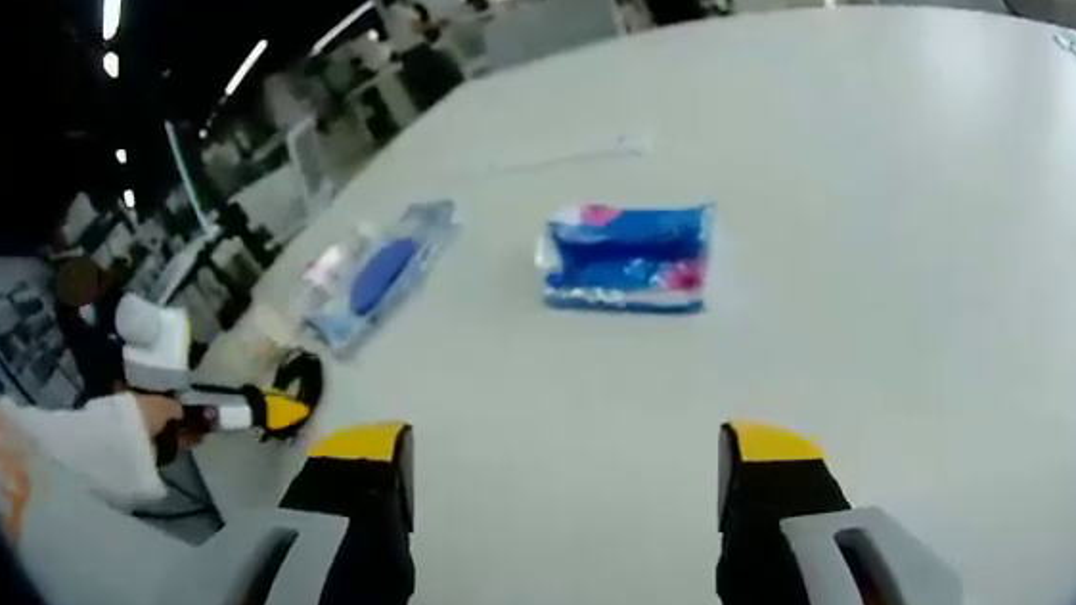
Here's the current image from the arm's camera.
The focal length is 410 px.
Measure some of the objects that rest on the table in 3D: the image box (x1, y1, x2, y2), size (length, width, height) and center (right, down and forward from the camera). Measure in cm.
blue plastic package: [536, 205, 714, 312], [13.2, 9.7, 3.3], [6.7, -4.0, 30.4] cm

